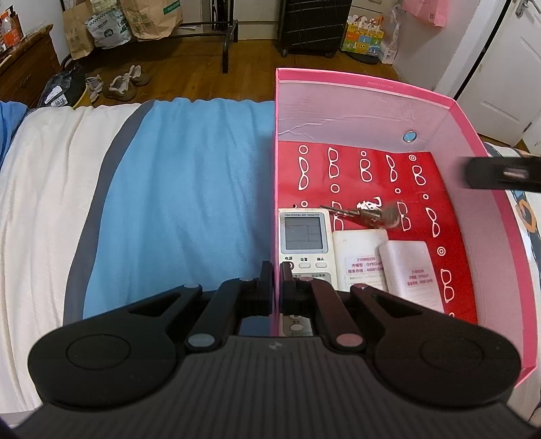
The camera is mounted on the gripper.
[request] Can you tell me which is farther away, pixel (259, 23) or pixel (334, 224)?
[reply] Pixel (259, 23)
[request] What is the distance between the camera and pixel (400, 164)?
[reply] 26.9cm
[request] how far is it pixel (158, 276) to the pink box at (489, 236)
[reply] 31.2cm
[request] Identify whichever of the white air-conditioner remote at (304, 236) and pixel (275, 11) lies farther from the camera.
[reply] Pixel (275, 11)
